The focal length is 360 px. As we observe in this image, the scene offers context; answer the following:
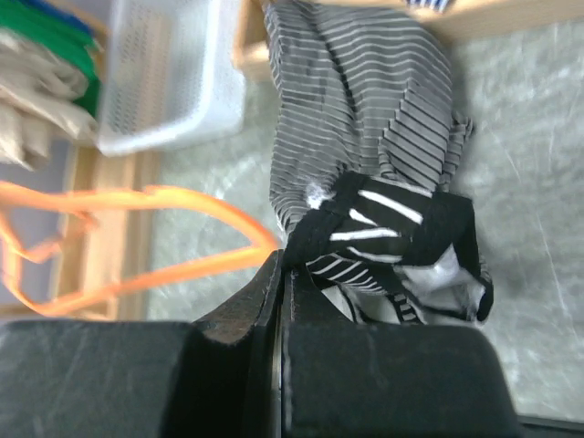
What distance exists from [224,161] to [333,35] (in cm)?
24.5

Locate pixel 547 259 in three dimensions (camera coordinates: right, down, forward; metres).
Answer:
(0.214, 0.036, 0.305)

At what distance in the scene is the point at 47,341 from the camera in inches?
1.31

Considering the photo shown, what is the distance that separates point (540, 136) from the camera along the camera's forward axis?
322 mm

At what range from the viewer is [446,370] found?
31 mm

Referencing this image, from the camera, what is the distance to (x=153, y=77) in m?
0.644

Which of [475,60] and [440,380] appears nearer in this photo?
[440,380]

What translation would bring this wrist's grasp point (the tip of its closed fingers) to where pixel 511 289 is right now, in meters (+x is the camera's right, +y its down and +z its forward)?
(0.195, 0.046, 0.167)

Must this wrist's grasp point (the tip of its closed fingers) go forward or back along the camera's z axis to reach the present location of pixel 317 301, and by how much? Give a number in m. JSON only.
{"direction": "back", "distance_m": 0.056}

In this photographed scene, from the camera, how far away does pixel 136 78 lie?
0.624 m

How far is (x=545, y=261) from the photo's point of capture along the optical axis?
0.306 meters

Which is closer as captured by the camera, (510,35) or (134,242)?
(510,35)

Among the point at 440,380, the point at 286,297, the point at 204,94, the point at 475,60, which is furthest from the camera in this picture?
the point at 204,94

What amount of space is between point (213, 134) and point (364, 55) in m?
0.271

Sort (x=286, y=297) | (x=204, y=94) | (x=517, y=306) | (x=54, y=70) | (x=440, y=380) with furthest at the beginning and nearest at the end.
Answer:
(x=54, y=70)
(x=204, y=94)
(x=517, y=306)
(x=286, y=297)
(x=440, y=380)

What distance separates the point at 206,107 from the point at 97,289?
466 millimetres

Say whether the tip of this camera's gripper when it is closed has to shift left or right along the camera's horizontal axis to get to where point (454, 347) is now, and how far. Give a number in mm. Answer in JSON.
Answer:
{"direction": "right", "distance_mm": 20}

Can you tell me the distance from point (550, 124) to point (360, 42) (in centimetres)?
20.2

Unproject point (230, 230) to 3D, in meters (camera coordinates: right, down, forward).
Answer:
(-0.100, 0.019, 0.522)

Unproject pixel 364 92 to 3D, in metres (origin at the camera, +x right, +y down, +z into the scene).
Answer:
(0.066, -0.126, 0.363)

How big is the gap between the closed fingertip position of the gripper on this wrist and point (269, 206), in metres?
0.342

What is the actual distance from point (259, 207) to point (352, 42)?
0.776ft

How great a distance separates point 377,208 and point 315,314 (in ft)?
0.182

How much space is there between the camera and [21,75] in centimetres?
47.0

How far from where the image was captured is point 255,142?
0.520 metres

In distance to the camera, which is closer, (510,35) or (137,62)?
(510,35)

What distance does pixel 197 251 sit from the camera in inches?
21.79
